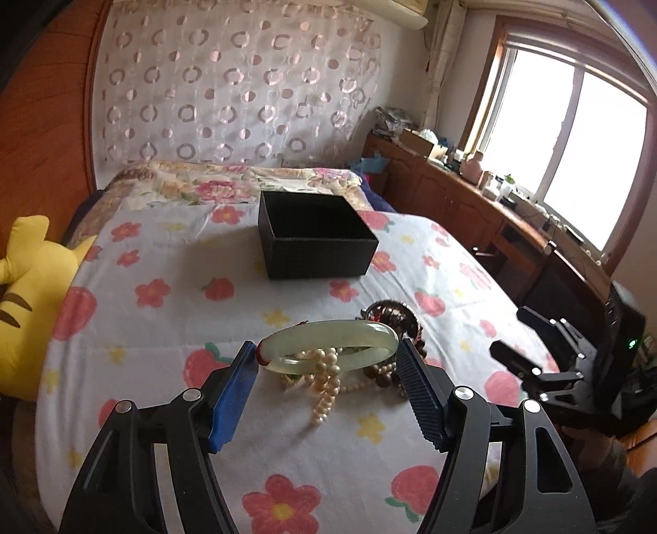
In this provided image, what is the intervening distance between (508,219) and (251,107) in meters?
1.94

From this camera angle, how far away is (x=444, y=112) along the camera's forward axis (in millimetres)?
1693

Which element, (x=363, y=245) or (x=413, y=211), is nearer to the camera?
(x=363, y=245)

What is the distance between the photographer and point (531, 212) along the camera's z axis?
1.19 metres

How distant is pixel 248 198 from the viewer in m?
1.00

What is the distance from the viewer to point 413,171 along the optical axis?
168.8cm

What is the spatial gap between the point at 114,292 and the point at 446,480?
1.042 feet

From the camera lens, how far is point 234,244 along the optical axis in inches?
12.58

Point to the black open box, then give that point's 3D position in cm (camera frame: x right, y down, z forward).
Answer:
(316, 240), at (-1.2, -4.0, 26.3)

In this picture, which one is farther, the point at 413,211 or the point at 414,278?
the point at 413,211

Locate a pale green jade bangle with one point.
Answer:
[331, 343]

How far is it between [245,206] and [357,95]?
2.02 m

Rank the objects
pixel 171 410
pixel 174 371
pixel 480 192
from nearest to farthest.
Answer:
pixel 171 410, pixel 174 371, pixel 480 192

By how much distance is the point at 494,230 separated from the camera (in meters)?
1.18

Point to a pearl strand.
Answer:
[327, 384]

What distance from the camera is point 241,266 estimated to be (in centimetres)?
29.2

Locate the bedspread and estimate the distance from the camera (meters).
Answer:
[164,329], 0.200 meters

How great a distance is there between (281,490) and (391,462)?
89 mm

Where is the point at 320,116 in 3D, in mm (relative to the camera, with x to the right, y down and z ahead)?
(-61, -1372, 1803)

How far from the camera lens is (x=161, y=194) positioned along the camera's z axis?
0.86 metres

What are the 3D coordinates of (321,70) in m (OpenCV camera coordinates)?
(-0.051, -1.669, 1.511)
